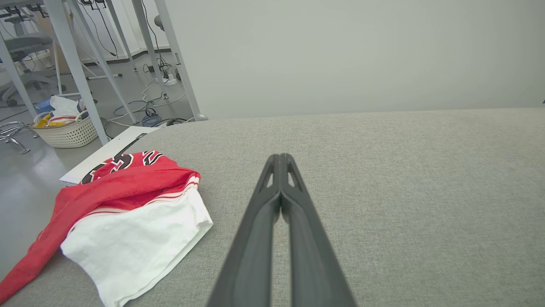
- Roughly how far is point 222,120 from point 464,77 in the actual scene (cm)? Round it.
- Around 70cm.
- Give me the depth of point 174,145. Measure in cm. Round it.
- Around 41cm.
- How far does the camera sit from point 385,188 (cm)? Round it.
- Around 27cm.
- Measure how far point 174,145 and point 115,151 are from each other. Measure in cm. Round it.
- Around 51cm.
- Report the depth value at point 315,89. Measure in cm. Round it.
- Around 65cm.
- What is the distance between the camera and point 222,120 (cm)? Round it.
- Around 49cm.
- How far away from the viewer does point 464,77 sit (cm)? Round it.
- Around 59cm.
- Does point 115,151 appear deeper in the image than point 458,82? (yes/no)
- Yes.
